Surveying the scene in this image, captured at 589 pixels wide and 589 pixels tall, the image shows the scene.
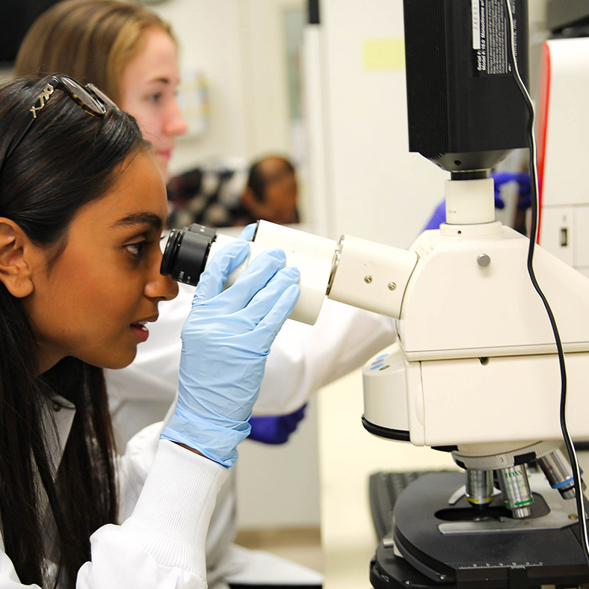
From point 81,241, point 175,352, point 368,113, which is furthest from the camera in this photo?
point 368,113

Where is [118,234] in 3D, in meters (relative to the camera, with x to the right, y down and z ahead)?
(-0.19, -0.06, 0.86)

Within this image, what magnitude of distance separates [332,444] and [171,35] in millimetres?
871

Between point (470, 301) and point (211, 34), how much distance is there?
4.22m

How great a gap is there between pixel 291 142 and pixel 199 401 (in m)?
4.13

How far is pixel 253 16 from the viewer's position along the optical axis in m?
4.62

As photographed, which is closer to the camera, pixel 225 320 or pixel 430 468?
pixel 225 320

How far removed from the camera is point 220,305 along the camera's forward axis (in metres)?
0.82

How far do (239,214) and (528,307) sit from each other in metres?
3.43

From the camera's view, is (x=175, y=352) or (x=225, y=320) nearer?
(x=225, y=320)

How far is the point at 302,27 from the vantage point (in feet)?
15.2

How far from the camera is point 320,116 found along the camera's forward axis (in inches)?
80.2

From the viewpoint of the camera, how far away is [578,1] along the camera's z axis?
1.15 m

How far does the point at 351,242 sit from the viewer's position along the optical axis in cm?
77

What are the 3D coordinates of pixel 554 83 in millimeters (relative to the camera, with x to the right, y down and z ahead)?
(309, -250, 979)

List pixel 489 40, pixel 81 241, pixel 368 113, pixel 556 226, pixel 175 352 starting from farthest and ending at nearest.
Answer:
pixel 368 113 > pixel 175 352 > pixel 556 226 > pixel 81 241 > pixel 489 40

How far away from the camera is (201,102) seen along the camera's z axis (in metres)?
4.61

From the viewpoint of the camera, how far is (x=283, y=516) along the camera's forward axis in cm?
260

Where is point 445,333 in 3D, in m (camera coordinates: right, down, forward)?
(0.13, 0.03, 0.72)

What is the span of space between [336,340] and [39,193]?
64 centimetres

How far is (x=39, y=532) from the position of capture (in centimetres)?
87

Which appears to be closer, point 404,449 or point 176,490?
point 176,490

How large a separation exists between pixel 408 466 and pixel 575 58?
73 centimetres
